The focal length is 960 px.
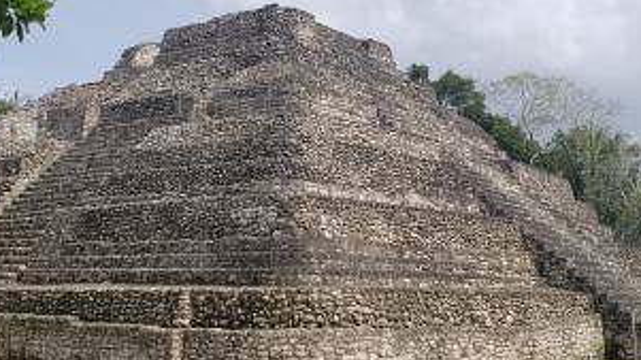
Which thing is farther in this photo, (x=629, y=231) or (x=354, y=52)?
(x=629, y=231)

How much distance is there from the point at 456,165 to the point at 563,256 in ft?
12.1

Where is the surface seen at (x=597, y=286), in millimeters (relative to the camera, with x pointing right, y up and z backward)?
(5550, -2124, -19512)

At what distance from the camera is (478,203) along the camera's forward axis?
67.9 feet

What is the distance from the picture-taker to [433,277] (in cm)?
1686

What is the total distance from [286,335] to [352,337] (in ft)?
3.44

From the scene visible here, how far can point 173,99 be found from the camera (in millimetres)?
21870

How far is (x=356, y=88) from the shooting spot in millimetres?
23628

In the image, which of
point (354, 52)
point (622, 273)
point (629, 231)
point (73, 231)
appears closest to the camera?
point (73, 231)

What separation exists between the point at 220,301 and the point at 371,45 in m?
14.5

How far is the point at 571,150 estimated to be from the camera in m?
43.3

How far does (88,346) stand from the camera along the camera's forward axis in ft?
49.1

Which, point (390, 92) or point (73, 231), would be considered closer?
point (73, 231)

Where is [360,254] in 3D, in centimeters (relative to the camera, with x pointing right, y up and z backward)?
(67, -122, -1600)

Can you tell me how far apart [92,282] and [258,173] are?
343 centimetres

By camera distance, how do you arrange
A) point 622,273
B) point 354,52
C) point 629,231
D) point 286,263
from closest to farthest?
point 286,263 → point 622,273 → point 354,52 → point 629,231

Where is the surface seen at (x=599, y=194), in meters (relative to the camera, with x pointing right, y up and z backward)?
(12.12, -0.63, -42.03)

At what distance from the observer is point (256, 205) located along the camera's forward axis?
53.0 ft

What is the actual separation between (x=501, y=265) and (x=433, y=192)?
6.57 ft

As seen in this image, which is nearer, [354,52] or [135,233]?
[135,233]

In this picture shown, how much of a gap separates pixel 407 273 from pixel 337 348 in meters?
2.71

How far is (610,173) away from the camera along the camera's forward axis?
42.7 metres

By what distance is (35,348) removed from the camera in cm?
1571
